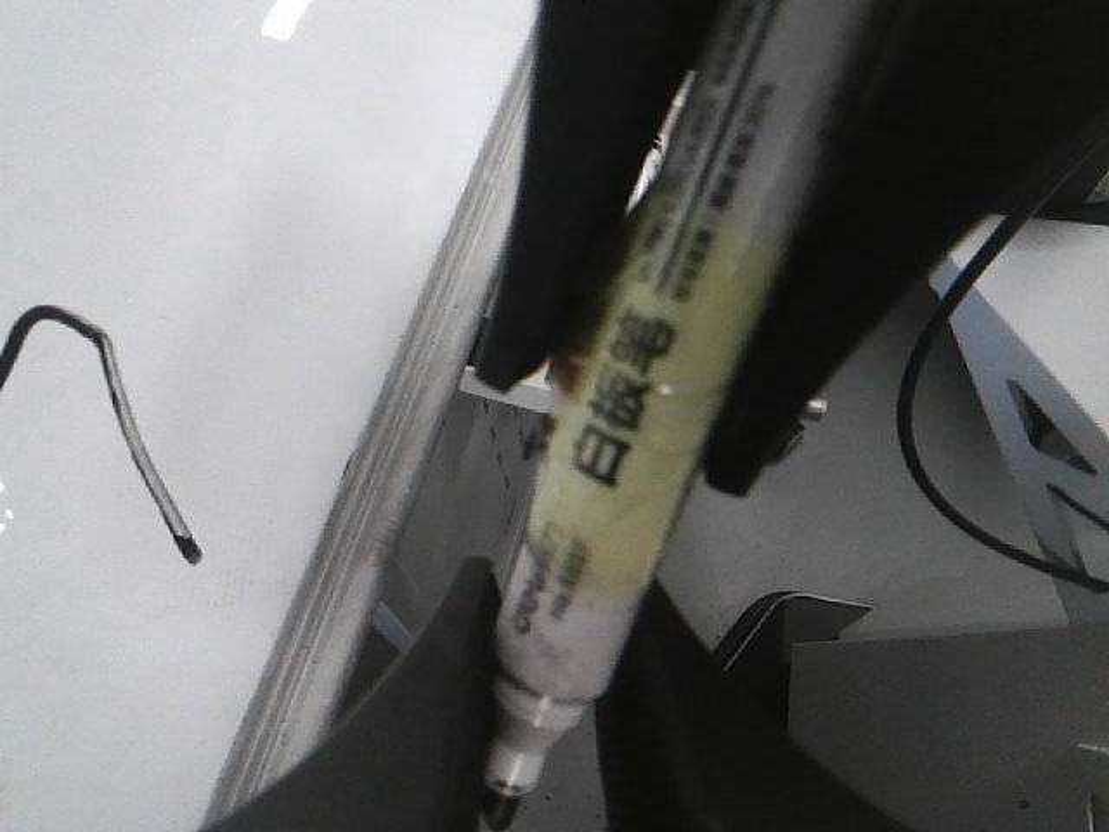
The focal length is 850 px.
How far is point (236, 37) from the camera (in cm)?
20.2
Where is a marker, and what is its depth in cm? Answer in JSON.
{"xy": [711, 233], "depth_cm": 6.9}
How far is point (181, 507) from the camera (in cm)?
17.9
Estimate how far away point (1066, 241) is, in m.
0.37
